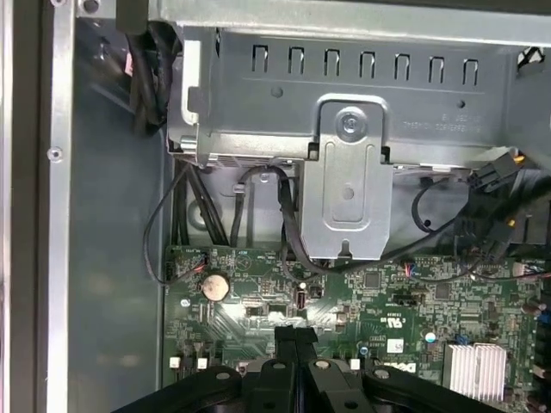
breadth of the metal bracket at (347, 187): 1.9 inches
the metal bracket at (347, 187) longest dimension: 3.4 inches
